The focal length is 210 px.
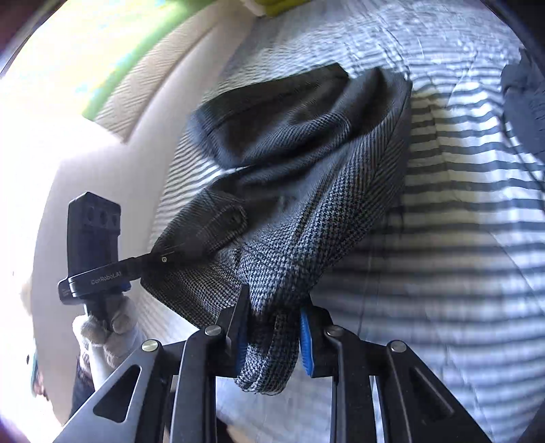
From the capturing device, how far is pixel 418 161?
0.543 feet

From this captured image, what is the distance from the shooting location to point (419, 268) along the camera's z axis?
0.14m

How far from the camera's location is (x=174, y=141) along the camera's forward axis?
0.73 m

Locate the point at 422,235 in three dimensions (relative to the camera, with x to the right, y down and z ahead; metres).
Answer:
(0.131, 0.003, 0.151)

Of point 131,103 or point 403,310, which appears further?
point 131,103

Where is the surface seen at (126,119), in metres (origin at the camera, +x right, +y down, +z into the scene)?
(-0.511, -0.395, 0.530)

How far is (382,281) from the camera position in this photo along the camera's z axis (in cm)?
16.5

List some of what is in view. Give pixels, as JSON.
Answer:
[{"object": "wall", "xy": [102, 112]}]

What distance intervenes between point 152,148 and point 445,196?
0.85 metres

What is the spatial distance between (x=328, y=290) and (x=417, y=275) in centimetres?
8.7

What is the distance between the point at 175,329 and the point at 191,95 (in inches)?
35.99

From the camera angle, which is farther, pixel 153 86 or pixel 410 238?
pixel 153 86

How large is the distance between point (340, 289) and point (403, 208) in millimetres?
97

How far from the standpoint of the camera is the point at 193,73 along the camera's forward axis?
731mm

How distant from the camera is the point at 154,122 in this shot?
64.2 cm

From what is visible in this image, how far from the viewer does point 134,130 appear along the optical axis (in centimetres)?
57.5

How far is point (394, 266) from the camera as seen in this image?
0.529ft
